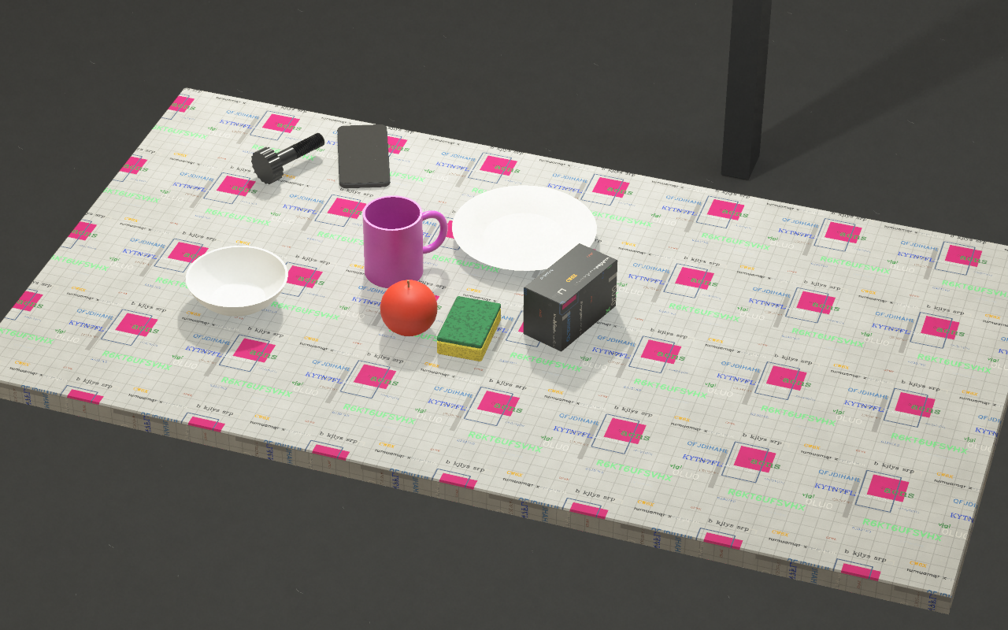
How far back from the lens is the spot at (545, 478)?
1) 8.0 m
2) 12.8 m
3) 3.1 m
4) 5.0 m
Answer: 3
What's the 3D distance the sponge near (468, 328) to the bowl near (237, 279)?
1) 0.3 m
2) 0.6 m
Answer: 1
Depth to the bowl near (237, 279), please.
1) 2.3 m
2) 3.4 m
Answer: 2
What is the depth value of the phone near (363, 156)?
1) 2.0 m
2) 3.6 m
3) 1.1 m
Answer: 2
